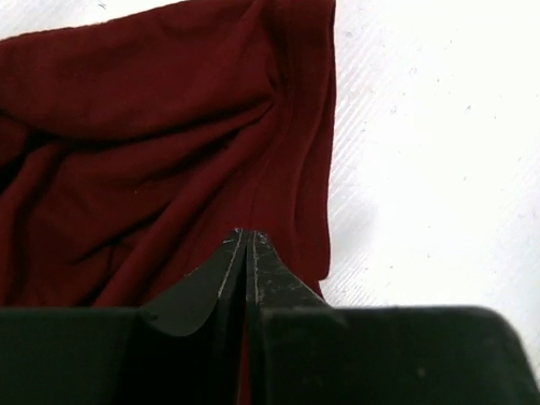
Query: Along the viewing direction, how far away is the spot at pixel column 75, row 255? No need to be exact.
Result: 0.17 meters
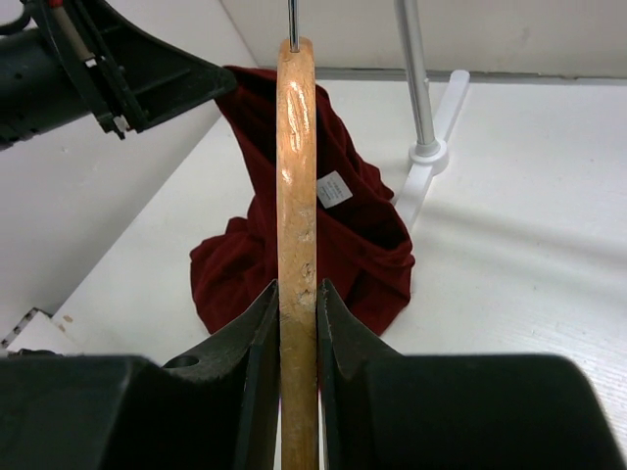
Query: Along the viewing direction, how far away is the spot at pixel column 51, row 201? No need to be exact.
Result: 0.72 meters
